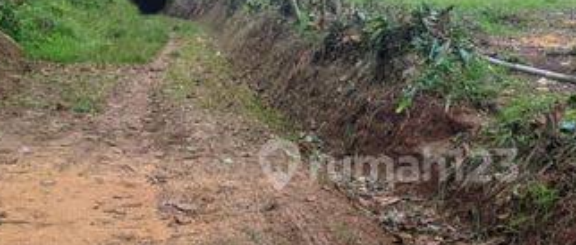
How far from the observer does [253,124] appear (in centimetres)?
831

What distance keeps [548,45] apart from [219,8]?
35.5ft

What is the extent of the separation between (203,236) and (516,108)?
229 centimetres

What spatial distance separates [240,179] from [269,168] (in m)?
0.42

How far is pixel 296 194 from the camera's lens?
5.80m

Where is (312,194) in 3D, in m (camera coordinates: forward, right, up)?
(5.82, 0.17, -0.49)

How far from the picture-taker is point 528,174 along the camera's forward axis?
4903mm

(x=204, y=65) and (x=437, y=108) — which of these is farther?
(x=204, y=65)

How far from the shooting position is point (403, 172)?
623 centimetres

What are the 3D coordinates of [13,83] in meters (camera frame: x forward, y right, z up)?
(9.90, -3.00, 0.42)

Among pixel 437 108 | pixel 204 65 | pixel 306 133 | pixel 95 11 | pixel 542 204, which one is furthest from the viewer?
pixel 95 11

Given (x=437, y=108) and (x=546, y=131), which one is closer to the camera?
(x=546, y=131)

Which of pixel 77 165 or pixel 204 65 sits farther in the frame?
pixel 204 65

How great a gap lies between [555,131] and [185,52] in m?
10.3

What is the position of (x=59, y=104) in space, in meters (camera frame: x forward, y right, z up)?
(8.73, -2.21, 0.17)

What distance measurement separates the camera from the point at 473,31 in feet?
39.9

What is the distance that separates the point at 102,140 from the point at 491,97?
10.6ft

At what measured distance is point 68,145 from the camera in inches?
277

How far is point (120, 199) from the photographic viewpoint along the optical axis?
5545 mm

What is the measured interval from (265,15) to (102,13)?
7591mm

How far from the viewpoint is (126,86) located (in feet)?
34.0

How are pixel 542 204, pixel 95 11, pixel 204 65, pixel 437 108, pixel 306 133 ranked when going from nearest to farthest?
pixel 542 204 < pixel 437 108 < pixel 306 133 < pixel 204 65 < pixel 95 11

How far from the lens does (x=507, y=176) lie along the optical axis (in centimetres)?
506
